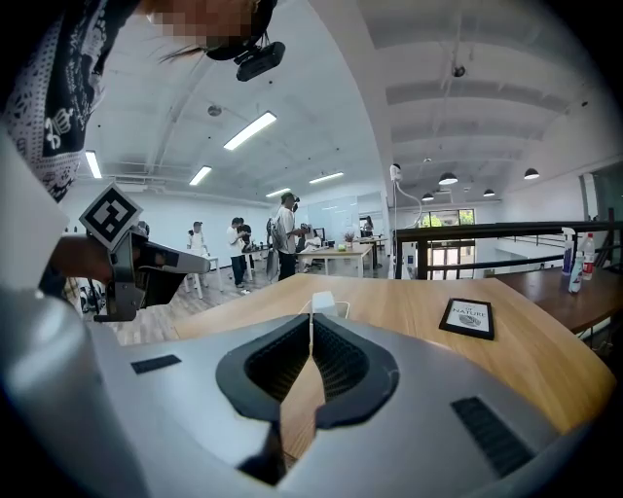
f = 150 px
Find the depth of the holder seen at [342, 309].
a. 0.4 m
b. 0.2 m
a

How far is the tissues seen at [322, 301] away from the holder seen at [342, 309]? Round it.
0.1 m

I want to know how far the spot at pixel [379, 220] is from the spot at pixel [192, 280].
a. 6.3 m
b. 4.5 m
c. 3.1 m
a

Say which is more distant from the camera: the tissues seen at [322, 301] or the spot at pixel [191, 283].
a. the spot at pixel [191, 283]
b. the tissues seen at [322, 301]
a

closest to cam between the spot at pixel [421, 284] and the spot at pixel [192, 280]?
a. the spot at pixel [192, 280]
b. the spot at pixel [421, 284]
b

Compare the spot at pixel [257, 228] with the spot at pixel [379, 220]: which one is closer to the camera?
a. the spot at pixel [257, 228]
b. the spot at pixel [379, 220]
b

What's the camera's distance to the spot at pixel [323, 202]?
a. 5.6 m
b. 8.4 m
a

